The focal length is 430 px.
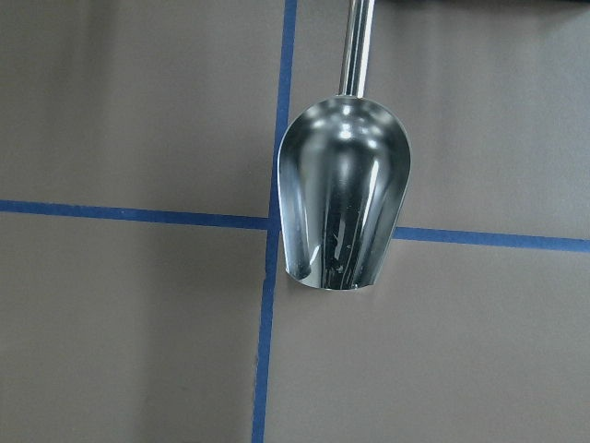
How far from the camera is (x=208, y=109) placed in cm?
35.9

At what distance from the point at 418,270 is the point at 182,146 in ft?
0.72

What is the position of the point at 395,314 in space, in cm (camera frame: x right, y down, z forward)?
(8.1, 7.6, 34.6)

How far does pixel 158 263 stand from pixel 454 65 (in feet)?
0.97

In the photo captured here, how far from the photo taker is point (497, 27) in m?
0.35

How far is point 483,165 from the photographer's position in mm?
349

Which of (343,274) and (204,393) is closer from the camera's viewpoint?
(343,274)

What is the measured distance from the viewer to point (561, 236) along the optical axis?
1.130 feet

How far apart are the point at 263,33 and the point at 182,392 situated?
30.6cm

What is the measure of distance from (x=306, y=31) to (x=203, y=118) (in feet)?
0.37

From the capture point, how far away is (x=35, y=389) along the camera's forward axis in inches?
13.92

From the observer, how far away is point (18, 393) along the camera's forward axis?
1.161ft

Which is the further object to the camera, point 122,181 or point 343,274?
point 122,181

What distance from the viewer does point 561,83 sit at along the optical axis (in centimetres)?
35.0

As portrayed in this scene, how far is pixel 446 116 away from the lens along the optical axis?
35.2 cm

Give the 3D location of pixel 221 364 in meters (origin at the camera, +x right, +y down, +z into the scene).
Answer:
(-0.061, 0.118, 0.349)

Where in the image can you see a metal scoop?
[343, 203]

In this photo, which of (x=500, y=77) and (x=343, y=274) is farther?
(x=500, y=77)
